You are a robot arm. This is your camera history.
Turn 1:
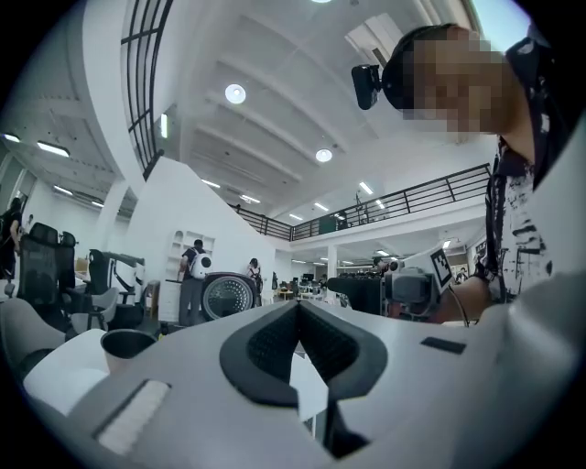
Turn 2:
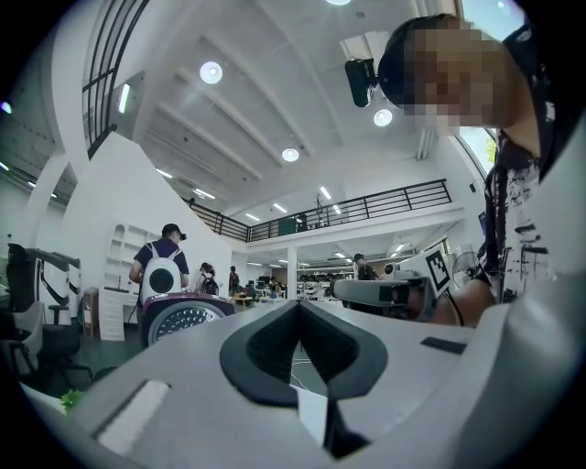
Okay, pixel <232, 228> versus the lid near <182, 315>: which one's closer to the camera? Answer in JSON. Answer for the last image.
{"estimate": "lid near <182, 315>"}

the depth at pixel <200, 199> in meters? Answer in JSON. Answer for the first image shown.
{"estimate_m": 3.18}

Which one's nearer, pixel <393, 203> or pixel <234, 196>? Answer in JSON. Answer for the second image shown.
{"estimate": "pixel <393, 203>"}

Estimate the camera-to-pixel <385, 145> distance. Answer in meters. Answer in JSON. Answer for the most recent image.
{"estimate_m": 4.25}

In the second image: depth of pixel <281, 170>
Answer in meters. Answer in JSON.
{"estimate_m": 6.55}

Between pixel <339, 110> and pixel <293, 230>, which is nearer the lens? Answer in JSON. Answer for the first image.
{"estimate": "pixel <339, 110>"}

